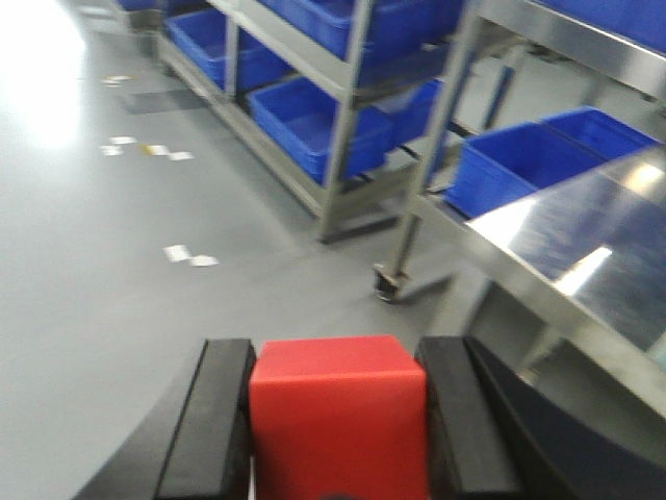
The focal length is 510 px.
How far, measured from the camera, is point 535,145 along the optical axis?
4.664ft

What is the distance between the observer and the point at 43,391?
3.773 feet

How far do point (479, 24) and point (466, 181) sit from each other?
37.0 centimetres

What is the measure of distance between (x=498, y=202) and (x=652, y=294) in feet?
2.401

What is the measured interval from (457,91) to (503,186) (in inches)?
9.64

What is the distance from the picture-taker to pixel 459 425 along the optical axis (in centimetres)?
8.4

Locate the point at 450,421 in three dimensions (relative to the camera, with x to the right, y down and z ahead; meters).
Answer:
(0.019, 0.031, 0.085)

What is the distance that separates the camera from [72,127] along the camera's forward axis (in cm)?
195.1

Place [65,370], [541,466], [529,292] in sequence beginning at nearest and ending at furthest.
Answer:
[541,466] → [529,292] → [65,370]

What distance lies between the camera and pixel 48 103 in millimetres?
2045

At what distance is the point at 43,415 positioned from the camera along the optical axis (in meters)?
1.111

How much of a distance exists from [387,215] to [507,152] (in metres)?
0.609

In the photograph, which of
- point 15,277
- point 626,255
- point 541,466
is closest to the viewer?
point 541,466

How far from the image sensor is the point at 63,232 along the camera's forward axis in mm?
1528

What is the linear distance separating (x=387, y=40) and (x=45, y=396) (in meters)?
1.211

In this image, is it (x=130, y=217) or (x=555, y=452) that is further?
(x=130, y=217)

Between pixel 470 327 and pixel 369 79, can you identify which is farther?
pixel 369 79

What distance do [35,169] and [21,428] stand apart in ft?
3.125

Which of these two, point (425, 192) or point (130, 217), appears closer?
point (425, 192)

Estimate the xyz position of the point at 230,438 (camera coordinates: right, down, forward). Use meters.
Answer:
(-0.016, 0.032, 0.081)

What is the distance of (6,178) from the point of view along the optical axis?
1.656 metres

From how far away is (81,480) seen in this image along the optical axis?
102.8 centimetres

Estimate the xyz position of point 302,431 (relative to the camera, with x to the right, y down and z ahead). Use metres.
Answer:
(-0.006, 0.037, 0.097)
